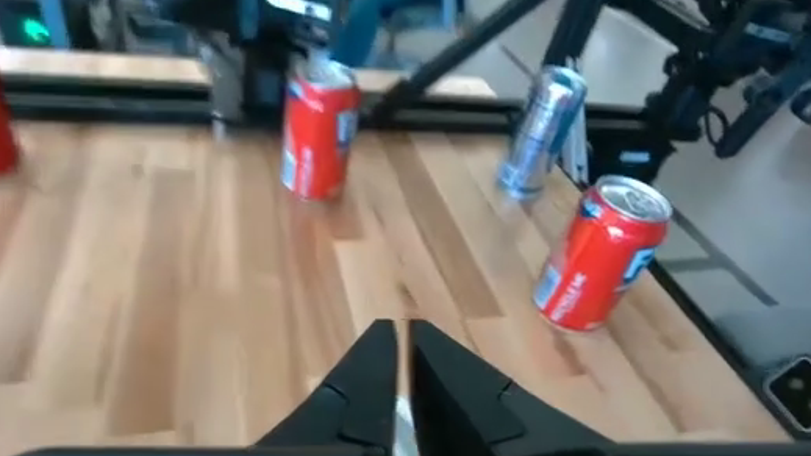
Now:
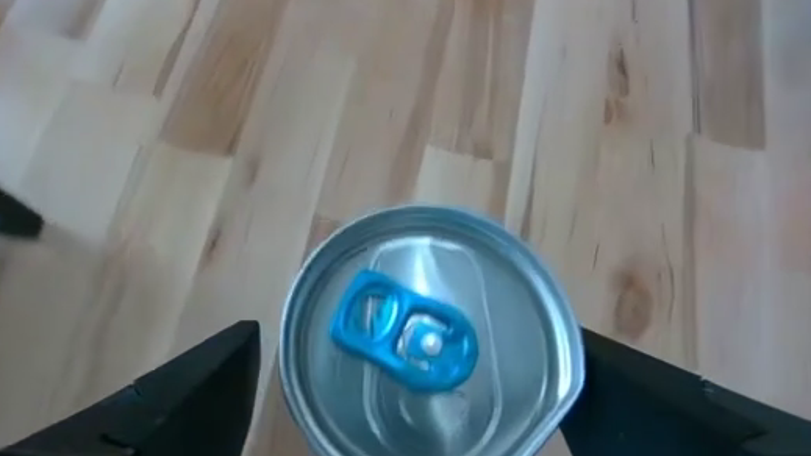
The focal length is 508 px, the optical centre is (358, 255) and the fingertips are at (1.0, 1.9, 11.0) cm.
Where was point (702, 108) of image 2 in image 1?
[461, 302]
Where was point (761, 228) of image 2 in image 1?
[524, 360]
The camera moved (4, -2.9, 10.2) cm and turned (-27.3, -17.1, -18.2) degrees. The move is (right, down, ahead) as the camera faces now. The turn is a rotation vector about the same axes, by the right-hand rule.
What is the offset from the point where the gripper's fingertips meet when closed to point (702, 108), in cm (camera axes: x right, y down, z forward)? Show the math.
Match in image 1: (461, 302)
Lens distortion: small, but there's too little parallax to triangulate reliably
Depth ≈ 26.9 cm
Right of the camera ≈ 18.5 cm
Down from the camera ≈ -7.9 cm
From the fingertips = (right, down, depth) − fingertips = (18.5, -7.9, 26.9) − (1.0, 1.9, 11.0) = (17.5, -9.8, 15.9) cm
Between the fingers? no
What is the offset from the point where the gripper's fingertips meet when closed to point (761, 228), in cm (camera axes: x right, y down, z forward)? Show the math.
Match in image 1: (524, 360)
Lens distortion: too large to triangulate
Depth ≈ 25.0 cm
Right of the camera ≈ 20.2 cm
Down from the camera ≈ -1.4 cm
From the fingertips = (right, down, depth) − fingertips = (20.2, -1.4, 25.0) − (1.0, 1.9, 11.0) = (19.2, -3.3, 14.0) cm
Between the fingers? no
